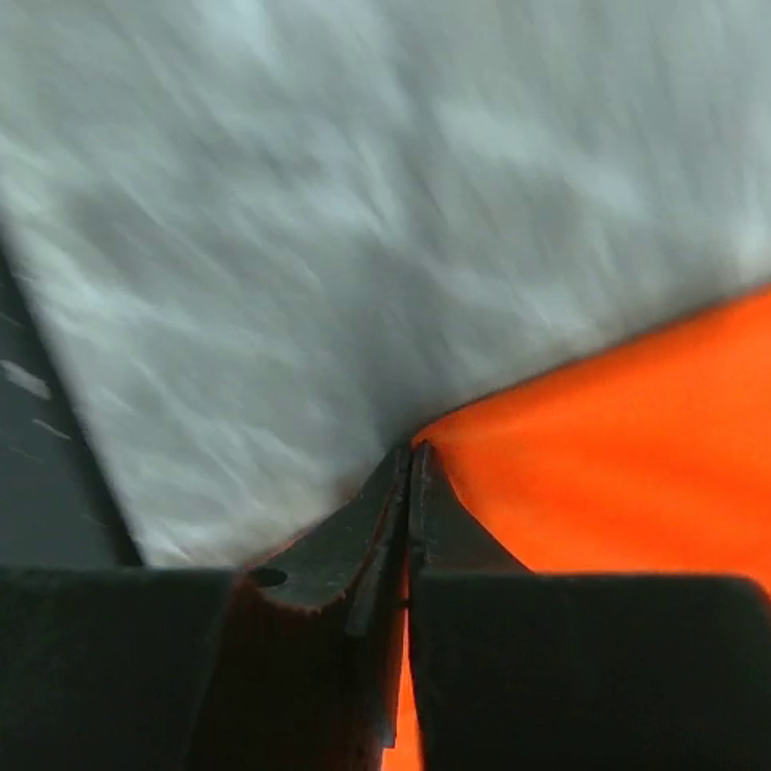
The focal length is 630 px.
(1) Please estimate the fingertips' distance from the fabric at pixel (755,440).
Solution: 8.0 centimeters.
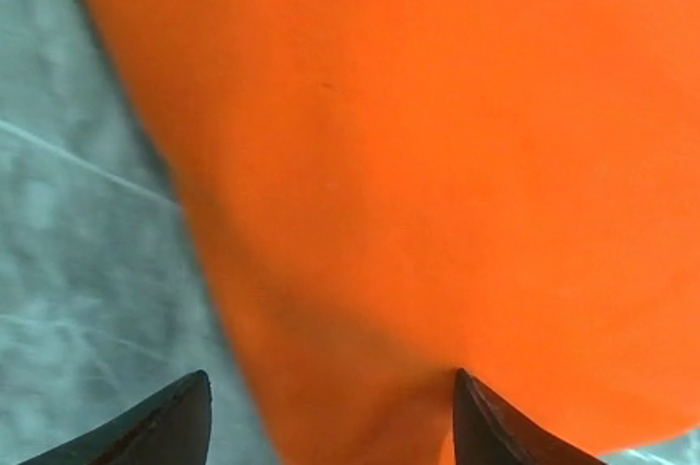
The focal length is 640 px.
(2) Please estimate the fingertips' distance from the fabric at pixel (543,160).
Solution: 7.3 centimeters.
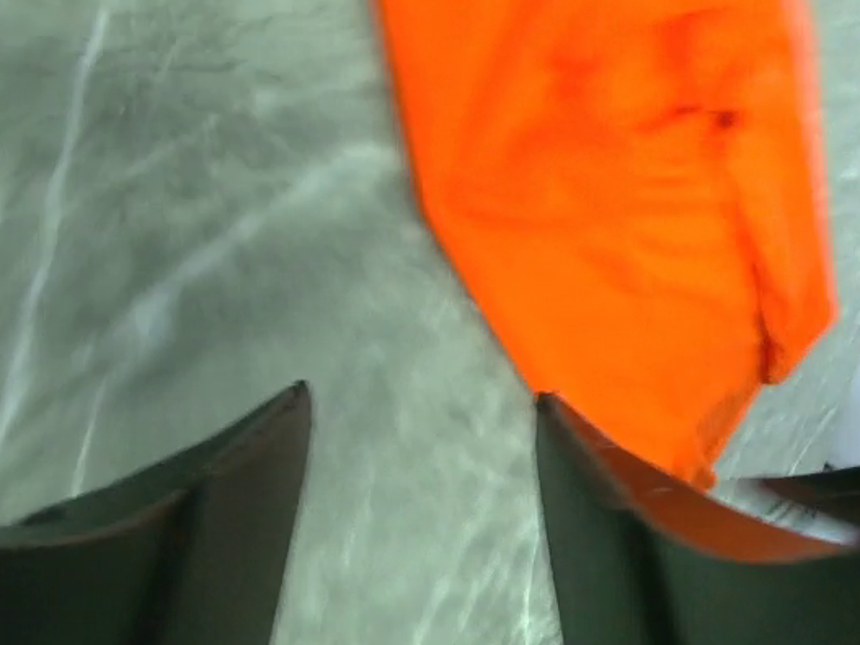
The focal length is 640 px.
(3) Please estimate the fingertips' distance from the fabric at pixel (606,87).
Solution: 16.9 centimeters.
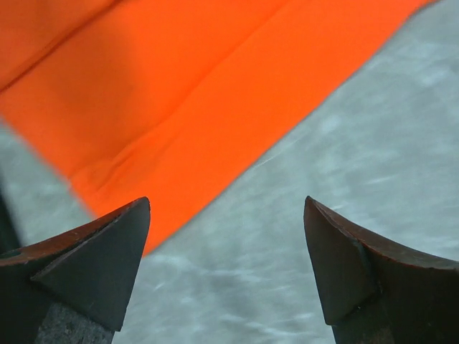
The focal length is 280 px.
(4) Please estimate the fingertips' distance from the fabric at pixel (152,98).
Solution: 13.7 centimeters.
